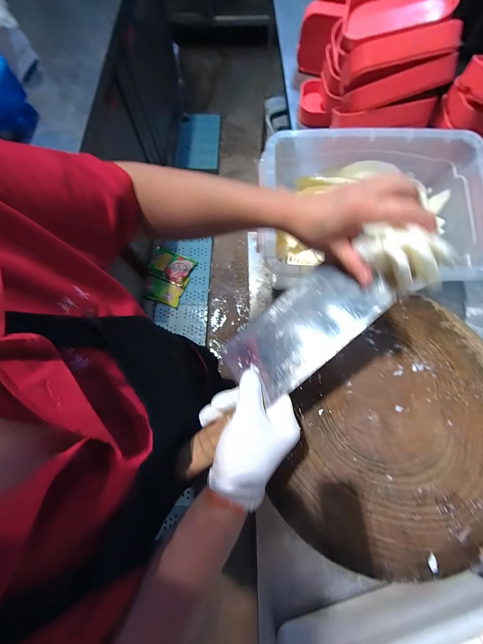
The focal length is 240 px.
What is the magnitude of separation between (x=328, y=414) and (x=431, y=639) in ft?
0.824

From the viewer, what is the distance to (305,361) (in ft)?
0.834

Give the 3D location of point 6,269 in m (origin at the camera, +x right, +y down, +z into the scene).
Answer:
(-0.160, -0.036, 0.161)

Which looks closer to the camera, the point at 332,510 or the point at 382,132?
the point at 332,510

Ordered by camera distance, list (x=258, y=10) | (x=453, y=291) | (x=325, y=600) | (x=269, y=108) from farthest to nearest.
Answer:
(x=258, y=10), (x=269, y=108), (x=453, y=291), (x=325, y=600)

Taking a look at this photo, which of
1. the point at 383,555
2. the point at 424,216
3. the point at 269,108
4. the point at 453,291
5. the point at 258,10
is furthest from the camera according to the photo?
the point at 258,10

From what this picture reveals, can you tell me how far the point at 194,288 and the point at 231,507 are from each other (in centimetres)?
120.9

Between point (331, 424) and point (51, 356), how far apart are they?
353mm

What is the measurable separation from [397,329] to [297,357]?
235 mm

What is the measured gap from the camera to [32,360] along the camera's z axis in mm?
149

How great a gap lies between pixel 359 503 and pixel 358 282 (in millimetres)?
302

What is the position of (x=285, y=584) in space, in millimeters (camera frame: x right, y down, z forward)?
(74, 443, 399)

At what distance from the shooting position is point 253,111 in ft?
5.193

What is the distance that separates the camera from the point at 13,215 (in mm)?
162

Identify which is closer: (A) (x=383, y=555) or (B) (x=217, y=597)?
(A) (x=383, y=555)

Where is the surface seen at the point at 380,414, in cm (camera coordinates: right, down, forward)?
(20.9, 13.9, 35.5)

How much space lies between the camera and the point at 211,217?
29.2 cm

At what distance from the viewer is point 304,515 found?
0.318m

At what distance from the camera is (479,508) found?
318 mm

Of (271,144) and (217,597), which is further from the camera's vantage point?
(217,597)

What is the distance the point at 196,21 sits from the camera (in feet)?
5.886

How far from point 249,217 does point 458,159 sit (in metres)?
0.431

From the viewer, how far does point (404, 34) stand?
0.418 metres
